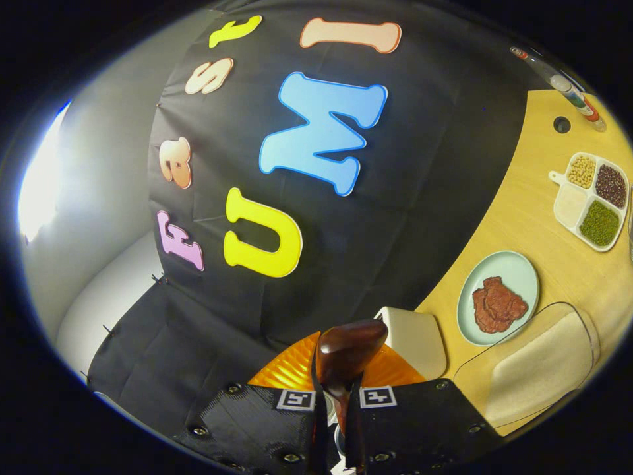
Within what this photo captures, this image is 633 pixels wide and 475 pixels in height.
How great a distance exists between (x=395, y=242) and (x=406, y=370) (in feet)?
1.639

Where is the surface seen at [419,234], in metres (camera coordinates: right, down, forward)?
(0.273, -0.010, 0.514)

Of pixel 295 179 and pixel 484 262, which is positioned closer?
pixel 484 262

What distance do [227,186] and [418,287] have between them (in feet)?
2.329

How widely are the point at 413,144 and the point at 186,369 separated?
1.329 meters

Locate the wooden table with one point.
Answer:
(524, 212)

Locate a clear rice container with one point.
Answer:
[538,366]

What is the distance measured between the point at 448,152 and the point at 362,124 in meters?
0.219

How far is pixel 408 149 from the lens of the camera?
423 mm

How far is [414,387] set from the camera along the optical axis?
0.190ft

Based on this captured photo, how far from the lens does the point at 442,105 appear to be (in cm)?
33.5

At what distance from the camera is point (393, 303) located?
630mm

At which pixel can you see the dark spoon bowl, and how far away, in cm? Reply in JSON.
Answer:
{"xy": [349, 348], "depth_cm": 7.5}

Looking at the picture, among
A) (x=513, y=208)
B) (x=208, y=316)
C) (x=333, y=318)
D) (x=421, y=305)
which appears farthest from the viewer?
(x=208, y=316)

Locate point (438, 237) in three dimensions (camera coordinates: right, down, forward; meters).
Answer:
(0.328, 0.000, 0.501)

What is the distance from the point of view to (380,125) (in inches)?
16.40

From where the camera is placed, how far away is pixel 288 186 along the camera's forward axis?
1.867 ft

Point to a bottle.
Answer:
[576, 102]

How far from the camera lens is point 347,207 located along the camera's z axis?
0.546 metres

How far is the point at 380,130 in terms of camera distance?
1.392 ft

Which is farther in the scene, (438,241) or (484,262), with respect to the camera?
(438,241)
